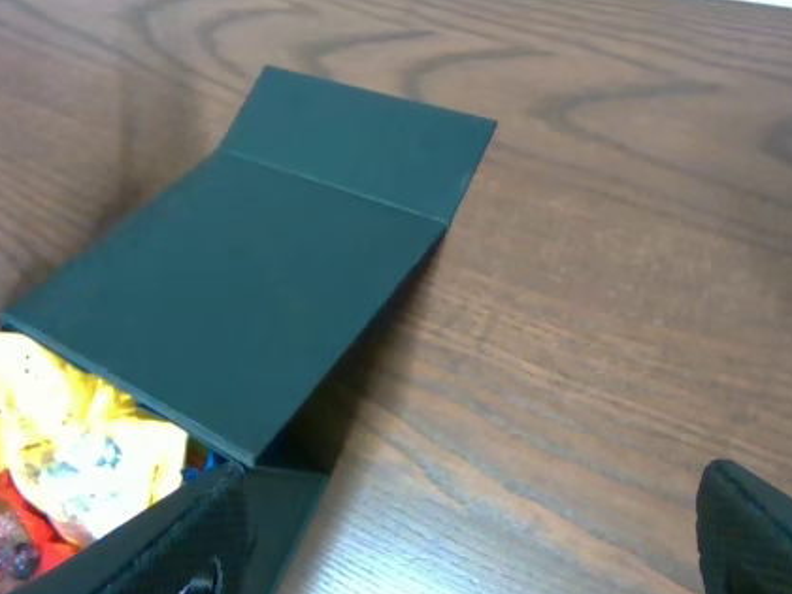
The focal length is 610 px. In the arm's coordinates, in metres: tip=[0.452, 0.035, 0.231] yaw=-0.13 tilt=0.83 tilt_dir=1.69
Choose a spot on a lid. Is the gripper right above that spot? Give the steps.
Lid: at (212, 308)
Going straight down, the gripper lands at: (587, 519)
Offset right in the image ~ -0.200 m
Offset up in the image ~ 0.111 m
Image right, in the arm's axes = (cos(yaw), sin(yaw)) = (cos(-0.13), sin(-0.13)) = (0.992, -0.130)
Image up, in the arm's axes = (-sin(yaw), cos(yaw)) = (0.130, 0.992)
Move = offset right * image right + offset up * image up = -0.200 * (0.992, -0.130) + 0.111 * (0.130, 0.992) = (-0.184, 0.136) m
Target = tip + move = (0.452, 0.035) + (-0.184, 0.136) = (0.268, 0.171) m
Distance to move = sqrt((-0.184)**2 + 0.136**2) = 0.229 m
Lined up (within 0.02 m)? 0.229 >= 0.02, so no
